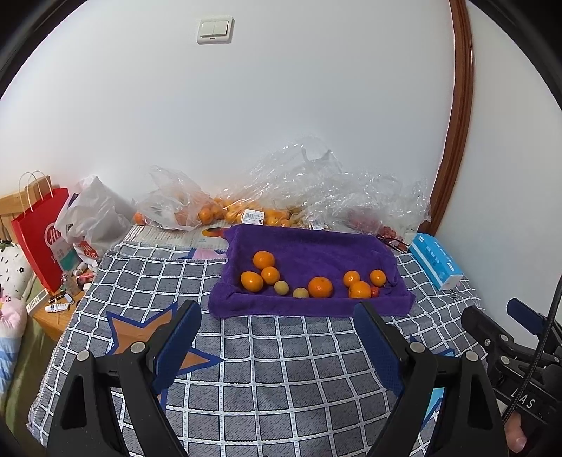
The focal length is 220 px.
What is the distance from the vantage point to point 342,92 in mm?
455

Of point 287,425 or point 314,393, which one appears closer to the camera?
point 287,425

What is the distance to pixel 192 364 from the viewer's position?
23.4 centimetres

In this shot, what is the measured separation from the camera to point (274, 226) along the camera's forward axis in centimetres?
48.1

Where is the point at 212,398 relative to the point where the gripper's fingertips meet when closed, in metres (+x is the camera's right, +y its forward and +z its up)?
(-0.076, 0.069, -0.147)

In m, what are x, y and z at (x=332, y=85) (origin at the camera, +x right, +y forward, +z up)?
(0.145, 0.442, 0.419)

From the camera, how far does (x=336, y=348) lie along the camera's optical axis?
11.28 inches

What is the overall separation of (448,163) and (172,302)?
34.75 inches

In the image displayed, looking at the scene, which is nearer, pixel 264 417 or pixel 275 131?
pixel 264 417

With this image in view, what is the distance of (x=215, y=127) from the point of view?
48.5 centimetres

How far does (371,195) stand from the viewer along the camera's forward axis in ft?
1.382

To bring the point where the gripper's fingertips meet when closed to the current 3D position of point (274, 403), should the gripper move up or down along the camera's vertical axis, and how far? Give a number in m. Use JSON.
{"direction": "down", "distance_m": 0.153}

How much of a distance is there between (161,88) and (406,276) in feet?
2.566

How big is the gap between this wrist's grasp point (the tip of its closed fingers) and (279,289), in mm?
225

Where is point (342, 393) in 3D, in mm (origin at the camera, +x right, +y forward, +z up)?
(83, 220, -191)

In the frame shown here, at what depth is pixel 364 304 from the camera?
0.102 meters

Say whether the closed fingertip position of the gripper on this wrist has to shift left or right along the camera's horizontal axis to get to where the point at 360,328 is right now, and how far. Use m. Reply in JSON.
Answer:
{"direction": "right", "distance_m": 0.044}

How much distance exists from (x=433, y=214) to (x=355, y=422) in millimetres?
749

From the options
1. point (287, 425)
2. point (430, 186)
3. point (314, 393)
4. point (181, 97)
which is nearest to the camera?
point (287, 425)

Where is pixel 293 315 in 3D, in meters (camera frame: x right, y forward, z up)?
(0.026, 0.330, -0.113)

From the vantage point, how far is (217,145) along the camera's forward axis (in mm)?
513

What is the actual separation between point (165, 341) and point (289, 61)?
0.604m

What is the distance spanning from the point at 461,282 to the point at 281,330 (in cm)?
53.1

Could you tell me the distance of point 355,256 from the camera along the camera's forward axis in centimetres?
48.0

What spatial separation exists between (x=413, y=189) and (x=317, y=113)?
0.362 meters

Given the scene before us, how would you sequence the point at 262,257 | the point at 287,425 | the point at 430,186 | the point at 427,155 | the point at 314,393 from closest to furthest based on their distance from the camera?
the point at 287,425 → the point at 314,393 → the point at 262,257 → the point at 427,155 → the point at 430,186

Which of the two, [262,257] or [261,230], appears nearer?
[262,257]
